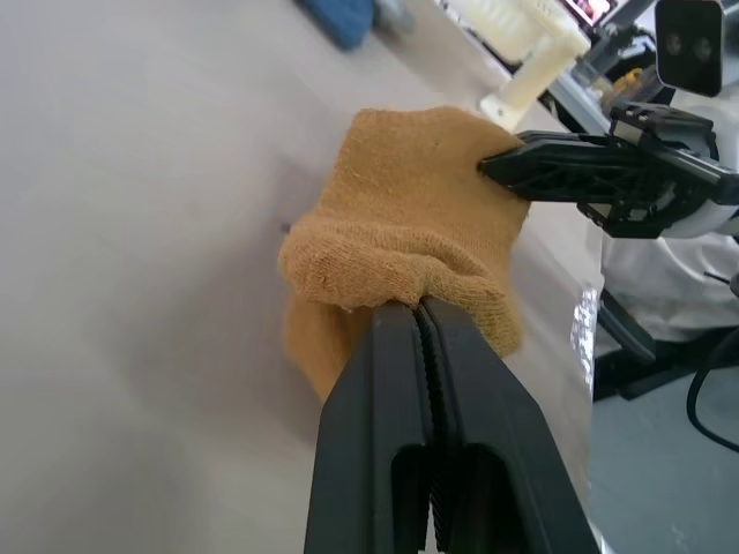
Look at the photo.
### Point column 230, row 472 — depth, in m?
0.123 metres

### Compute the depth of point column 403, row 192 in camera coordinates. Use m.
0.189 metres

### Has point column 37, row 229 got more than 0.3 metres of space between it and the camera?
No

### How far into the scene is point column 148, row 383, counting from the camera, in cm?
12.5 centimetres

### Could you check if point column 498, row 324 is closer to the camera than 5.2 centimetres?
No

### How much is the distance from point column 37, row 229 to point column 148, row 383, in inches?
2.3 inches

